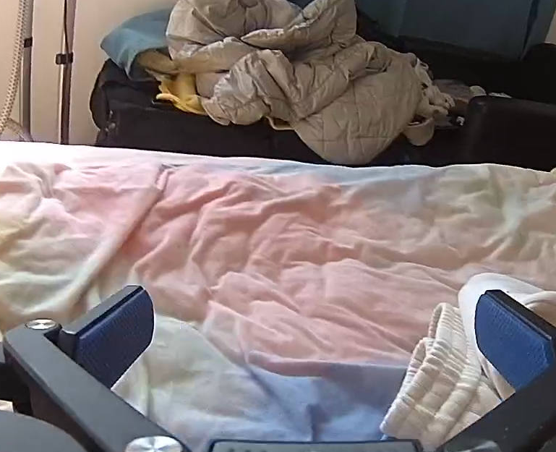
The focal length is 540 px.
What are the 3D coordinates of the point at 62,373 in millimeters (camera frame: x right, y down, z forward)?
(-36, 25, 84)

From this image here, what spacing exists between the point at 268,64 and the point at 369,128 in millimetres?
287

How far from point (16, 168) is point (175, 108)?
75.0 centimetres

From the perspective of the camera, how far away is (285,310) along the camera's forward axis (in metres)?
0.468

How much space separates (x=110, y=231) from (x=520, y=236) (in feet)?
1.622

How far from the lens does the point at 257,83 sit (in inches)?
47.90

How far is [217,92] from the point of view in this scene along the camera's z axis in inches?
47.34

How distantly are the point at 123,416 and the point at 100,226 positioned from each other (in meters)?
0.430

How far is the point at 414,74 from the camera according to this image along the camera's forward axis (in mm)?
1381

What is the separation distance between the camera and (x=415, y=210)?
0.657 m

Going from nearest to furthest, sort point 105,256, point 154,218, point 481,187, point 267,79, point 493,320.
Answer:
1. point 493,320
2. point 105,256
3. point 154,218
4. point 481,187
5. point 267,79

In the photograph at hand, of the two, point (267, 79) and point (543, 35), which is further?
point (543, 35)

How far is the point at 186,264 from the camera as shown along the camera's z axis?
1.625 feet

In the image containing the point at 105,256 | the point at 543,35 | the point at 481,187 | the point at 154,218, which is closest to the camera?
the point at 105,256

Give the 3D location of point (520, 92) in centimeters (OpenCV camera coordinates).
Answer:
(93.1, -49.9, 188.5)

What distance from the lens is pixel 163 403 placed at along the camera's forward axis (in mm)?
348

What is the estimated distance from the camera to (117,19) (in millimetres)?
1554

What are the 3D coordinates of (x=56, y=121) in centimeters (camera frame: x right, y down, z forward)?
(-67.9, -30.1, 153.1)

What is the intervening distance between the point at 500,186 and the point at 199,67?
807 millimetres

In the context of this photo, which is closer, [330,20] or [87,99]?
[330,20]

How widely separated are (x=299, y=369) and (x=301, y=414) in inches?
1.87

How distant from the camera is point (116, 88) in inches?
50.05
